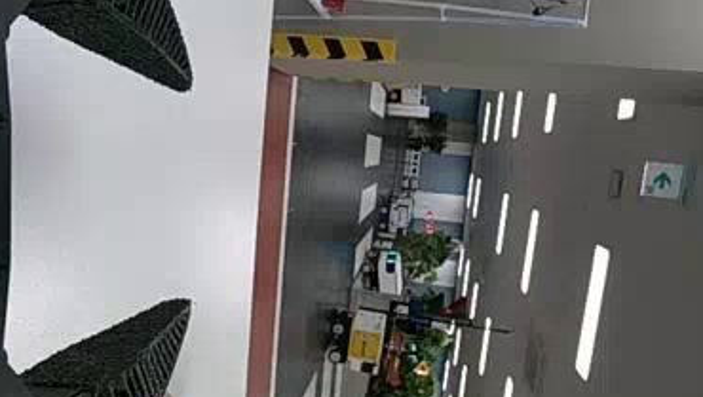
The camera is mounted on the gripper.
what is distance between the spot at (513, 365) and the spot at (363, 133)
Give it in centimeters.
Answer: 418.2cm.
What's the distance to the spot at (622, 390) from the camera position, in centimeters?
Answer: 310.7cm.
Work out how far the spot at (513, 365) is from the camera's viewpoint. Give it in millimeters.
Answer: 6197mm.
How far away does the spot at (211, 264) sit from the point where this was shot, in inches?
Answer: 17.1in.
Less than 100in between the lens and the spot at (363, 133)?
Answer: No.
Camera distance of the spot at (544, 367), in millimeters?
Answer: 4911mm.
